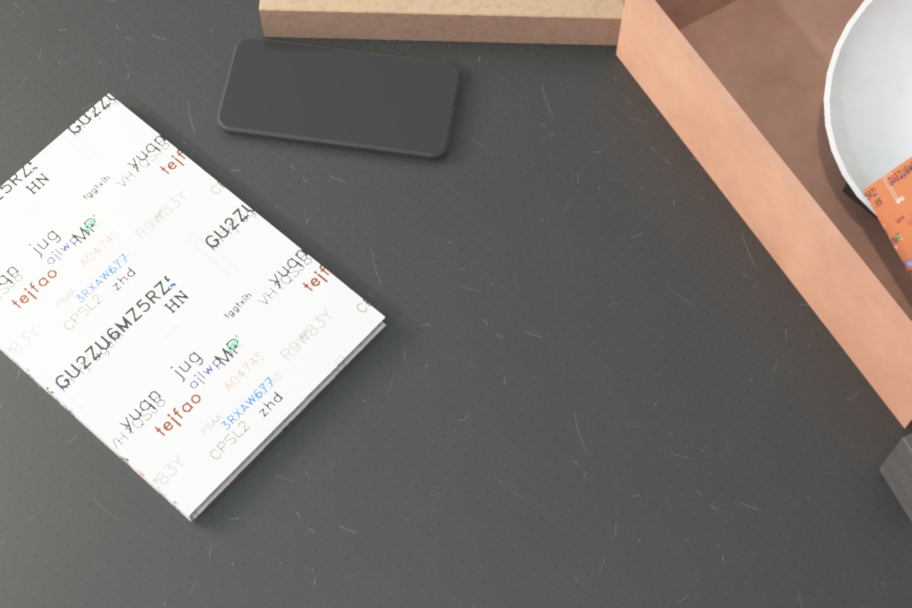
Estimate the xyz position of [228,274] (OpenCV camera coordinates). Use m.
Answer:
(-0.135, -0.018, 0.917)

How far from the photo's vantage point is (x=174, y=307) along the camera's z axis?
908 millimetres

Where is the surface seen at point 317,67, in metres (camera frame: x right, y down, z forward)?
(-0.088, -0.150, 0.984)

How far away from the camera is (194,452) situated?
86.9 centimetres

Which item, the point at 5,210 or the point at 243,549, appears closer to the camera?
the point at 243,549

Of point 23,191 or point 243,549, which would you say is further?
point 23,191

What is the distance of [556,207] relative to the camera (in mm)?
950

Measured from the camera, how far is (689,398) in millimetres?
896

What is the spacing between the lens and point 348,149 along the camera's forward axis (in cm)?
96.5

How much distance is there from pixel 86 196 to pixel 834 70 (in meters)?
0.451

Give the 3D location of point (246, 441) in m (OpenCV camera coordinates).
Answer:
(-0.118, 0.078, 0.872)

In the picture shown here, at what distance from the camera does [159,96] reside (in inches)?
38.76

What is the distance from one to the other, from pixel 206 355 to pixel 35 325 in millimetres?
103

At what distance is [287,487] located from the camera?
2.862ft

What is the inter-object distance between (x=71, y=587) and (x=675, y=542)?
33.3 centimetres

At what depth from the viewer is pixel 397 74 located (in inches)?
38.65

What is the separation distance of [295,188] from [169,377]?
14.7 cm

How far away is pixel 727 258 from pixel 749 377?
78mm

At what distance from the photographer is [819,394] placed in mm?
897

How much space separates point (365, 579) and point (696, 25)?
1.378 feet
